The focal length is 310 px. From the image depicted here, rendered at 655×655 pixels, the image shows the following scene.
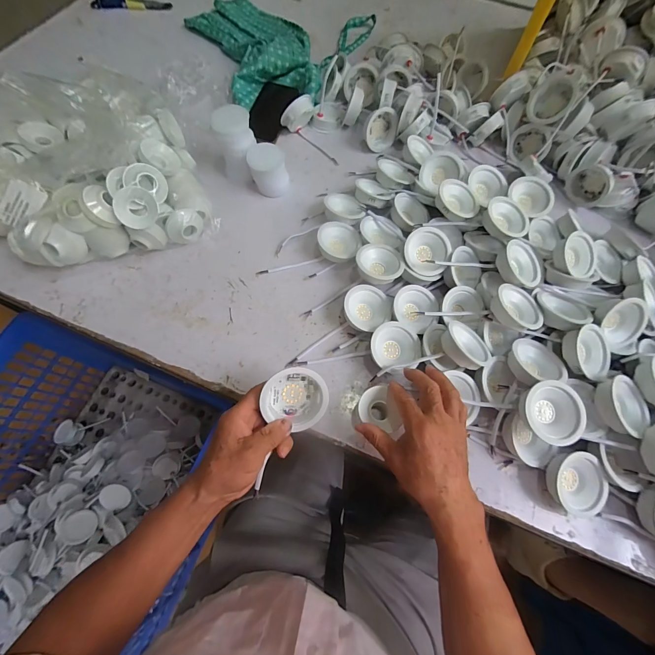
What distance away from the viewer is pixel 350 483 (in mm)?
876

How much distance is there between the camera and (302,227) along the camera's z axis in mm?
537

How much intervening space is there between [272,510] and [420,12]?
4.036 feet

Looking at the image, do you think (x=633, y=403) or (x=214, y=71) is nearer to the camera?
(x=633, y=403)

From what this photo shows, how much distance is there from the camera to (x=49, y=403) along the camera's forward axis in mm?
990

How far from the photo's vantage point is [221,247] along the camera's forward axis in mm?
517

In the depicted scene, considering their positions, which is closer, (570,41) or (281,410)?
(281,410)

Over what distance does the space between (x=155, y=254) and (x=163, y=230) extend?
0.160ft

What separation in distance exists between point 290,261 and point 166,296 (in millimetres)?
200

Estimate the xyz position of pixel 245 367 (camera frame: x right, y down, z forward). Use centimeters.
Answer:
(-11.7, 5.7, 44.4)

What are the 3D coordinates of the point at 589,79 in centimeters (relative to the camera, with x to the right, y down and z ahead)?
(47.6, -45.1, 56.7)

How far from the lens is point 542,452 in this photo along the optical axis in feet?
1.266

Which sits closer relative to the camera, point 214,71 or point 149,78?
point 149,78

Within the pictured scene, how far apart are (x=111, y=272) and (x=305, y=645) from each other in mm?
533

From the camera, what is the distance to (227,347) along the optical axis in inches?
17.90

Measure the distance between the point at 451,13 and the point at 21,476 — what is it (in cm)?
183.8

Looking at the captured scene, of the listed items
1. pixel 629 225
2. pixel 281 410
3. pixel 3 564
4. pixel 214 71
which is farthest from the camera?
pixel 3 564

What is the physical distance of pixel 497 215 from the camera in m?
0.481

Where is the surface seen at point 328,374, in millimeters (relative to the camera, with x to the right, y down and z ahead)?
(1, 66, 441)

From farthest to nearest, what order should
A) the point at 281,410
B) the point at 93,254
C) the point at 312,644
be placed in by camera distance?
the point at 93,254, the point at 281,410, the point at 312,644

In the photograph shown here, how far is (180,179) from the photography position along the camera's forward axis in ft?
1.670

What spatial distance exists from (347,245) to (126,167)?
0.342 meters

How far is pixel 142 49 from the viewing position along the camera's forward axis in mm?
673
